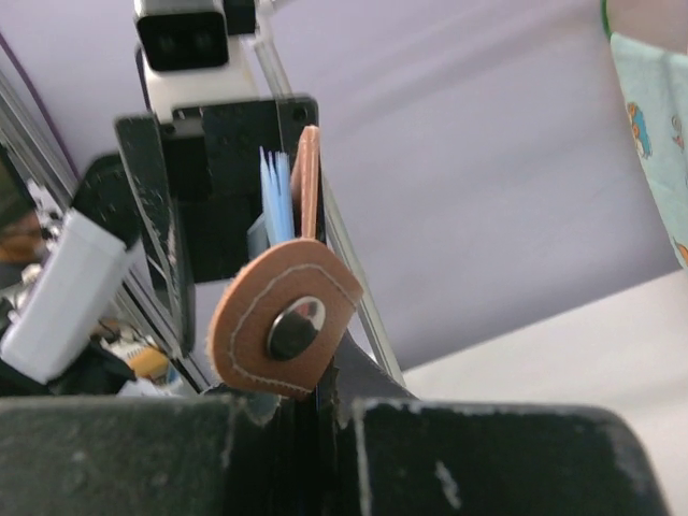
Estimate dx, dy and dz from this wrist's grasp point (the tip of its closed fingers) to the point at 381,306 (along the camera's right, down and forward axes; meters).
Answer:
(0.070, 0.062, 0.610)

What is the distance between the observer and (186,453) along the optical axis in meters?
0.031

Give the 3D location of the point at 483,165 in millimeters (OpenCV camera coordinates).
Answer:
(195, -131, 668)

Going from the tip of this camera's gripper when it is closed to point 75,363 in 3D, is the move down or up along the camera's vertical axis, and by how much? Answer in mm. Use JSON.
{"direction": "down", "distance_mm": 87}

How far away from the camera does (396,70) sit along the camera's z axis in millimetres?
620

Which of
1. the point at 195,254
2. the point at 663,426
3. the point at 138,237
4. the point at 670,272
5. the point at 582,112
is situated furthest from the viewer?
the point at 670,272

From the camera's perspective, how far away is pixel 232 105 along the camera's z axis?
0.235 meters

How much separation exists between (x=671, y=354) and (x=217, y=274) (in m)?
0.561

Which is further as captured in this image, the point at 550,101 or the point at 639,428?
the point at 550,101

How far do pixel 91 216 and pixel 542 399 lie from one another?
0.547m

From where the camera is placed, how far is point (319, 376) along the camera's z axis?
0.086m

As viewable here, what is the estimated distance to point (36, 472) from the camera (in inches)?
1.17

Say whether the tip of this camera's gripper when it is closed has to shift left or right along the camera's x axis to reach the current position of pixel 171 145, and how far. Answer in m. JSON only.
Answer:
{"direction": "left", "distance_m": 0.076}

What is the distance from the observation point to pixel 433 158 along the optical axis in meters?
0.665

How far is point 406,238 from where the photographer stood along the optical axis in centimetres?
71.2

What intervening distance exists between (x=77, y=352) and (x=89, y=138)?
1.238 feet

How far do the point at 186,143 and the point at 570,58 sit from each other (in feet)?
1.859

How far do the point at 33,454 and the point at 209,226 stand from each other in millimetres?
235

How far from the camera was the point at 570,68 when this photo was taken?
618mm

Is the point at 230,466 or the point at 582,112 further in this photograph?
the point at 582,112

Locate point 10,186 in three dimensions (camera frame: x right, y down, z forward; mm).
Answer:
(-398, -85, 526)

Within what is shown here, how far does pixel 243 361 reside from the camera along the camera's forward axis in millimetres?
75

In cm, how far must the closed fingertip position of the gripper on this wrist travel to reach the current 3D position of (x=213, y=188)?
12.7

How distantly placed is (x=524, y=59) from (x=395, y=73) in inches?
6.51

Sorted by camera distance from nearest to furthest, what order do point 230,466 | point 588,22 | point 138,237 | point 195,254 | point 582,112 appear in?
point 230,466 → point 195,254 → point 138,237 → point 588,22 → point 582,112

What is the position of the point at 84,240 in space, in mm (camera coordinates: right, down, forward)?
(-202, -14, 347)

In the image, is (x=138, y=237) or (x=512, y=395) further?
(x=512, y=395)
